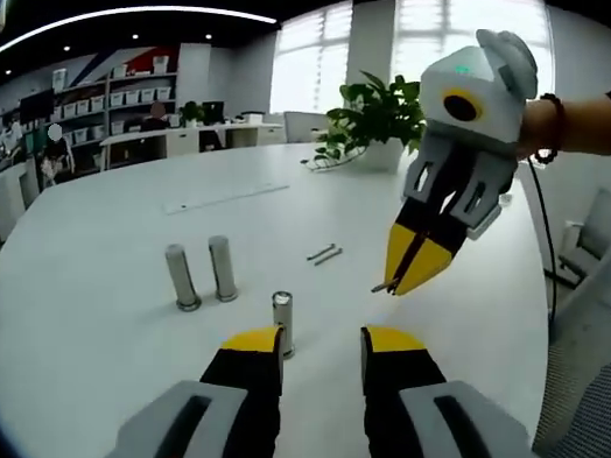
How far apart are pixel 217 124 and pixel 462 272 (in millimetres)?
3634

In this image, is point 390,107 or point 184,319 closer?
point 184,319

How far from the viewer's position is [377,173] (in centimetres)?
79.7

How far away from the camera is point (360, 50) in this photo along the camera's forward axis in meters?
2.431

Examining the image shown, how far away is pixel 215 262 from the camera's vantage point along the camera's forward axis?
0.214m

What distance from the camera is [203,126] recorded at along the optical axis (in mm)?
2966

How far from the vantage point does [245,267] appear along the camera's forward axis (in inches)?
11.32

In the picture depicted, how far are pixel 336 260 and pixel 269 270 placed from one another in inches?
3.40

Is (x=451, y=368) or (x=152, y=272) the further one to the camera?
(x=152, y=272)

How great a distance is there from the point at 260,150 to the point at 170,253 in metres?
0.950

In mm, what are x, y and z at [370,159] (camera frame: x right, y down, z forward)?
(227, -246, 825)

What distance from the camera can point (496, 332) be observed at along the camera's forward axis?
0.618ft

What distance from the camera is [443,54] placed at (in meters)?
1.762

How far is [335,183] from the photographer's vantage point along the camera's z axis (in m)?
0.636

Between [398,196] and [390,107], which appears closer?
[398,196]

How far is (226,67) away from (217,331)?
6.303 meters

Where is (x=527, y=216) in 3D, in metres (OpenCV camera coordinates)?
(0.710, -0.033, 0.553)

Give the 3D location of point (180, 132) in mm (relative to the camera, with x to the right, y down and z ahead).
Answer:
(-1467, -1101, 2443)

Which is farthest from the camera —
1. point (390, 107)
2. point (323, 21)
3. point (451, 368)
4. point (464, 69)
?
point (323, 21)

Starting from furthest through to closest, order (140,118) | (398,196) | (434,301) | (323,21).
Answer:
(140,118)
(323,21)
(398,196)
(434,301)

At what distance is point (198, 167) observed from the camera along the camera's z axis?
743 mm

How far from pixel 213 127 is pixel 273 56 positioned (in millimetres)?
2176

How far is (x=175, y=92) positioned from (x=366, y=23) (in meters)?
3.967
